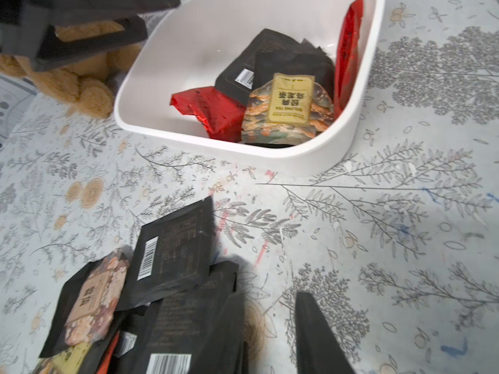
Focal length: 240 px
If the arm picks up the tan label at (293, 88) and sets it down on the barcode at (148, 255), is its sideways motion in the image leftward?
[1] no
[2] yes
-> [2] yes
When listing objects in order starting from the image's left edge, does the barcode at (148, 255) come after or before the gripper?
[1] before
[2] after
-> [1] before
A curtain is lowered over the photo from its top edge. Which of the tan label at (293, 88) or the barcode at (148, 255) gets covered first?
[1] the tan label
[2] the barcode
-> [1] the tan label
